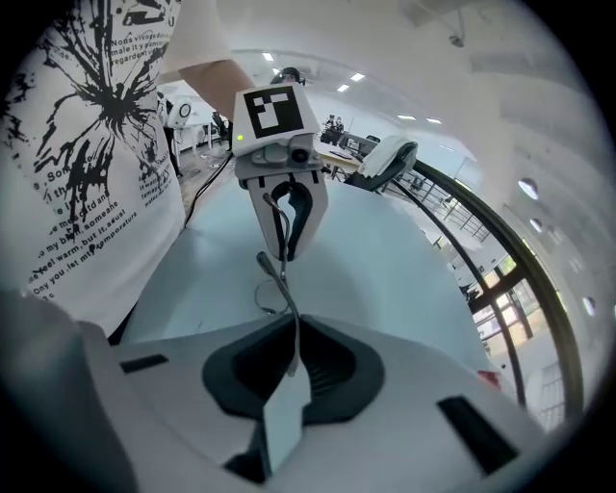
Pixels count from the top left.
Estimate depth: point <299, 119>.
Answer:
121 mm
what depth is point <212, 265> at
Answer:
227 mm
Point <428, 291> closer than 510 mm to the lens?
Answer:
yes
How far from the camera would you say point <270, 151> is?
Answer:
141 mm
How far apart are point <428, 291> and point <214, 156> in real space, point to point?
Answer:
3815 mm
Give the depth of point <327, 134> relative to the camera.
Answer:
3587 mm
What's the camera's distance to point <421, 289>?
Answer:
298 mm
